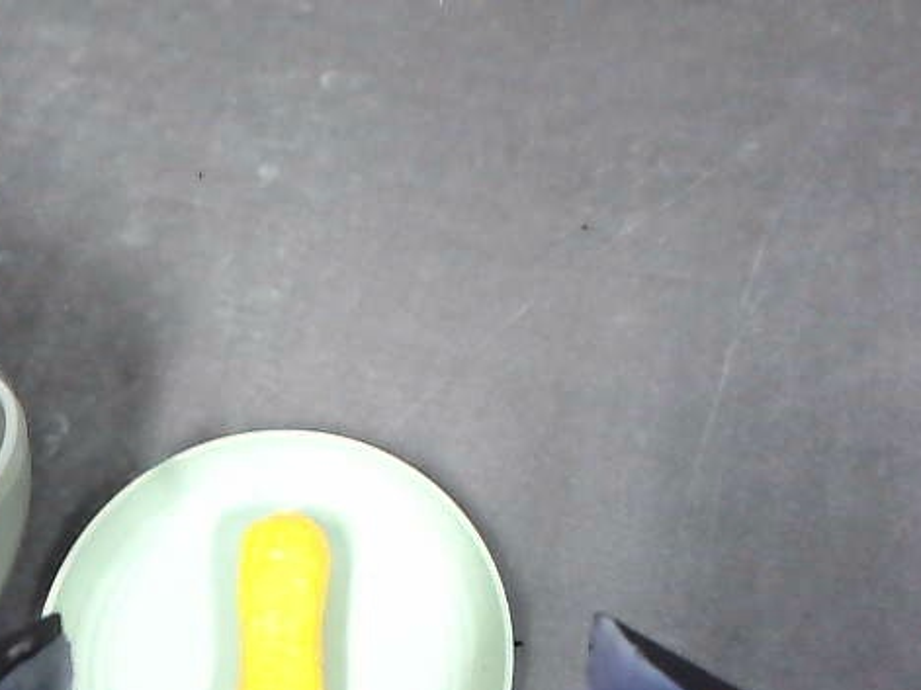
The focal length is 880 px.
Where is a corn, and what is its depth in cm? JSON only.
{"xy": [280, 667], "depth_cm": 35.0}
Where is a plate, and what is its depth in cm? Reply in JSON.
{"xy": [433, 647], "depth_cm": 38.5}
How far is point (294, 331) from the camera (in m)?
0.469
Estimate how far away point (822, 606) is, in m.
0.390
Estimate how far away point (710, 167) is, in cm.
50.6
